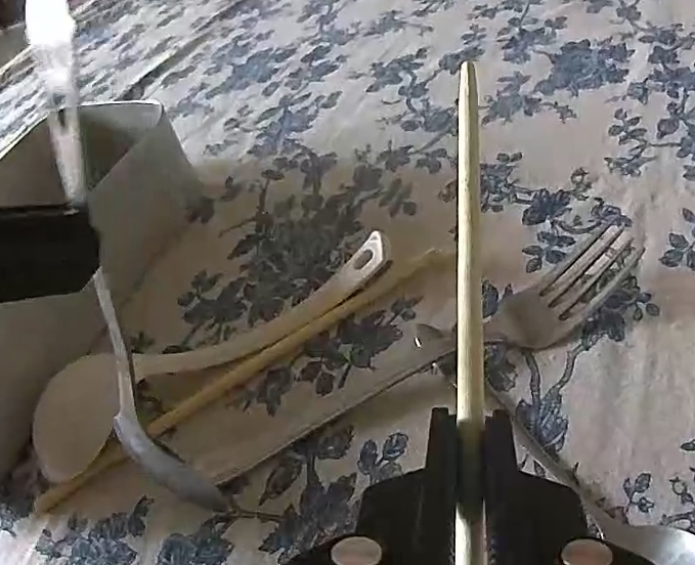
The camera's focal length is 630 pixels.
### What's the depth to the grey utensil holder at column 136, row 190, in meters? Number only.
0.286

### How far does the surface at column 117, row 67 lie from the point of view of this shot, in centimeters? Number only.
54.4

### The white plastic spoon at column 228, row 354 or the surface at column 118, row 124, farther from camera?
surface at column 118, row 124

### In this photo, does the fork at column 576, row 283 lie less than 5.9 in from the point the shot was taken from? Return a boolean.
false

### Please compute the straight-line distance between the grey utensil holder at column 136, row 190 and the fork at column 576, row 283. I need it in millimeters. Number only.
201

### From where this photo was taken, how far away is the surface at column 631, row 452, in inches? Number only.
6.8

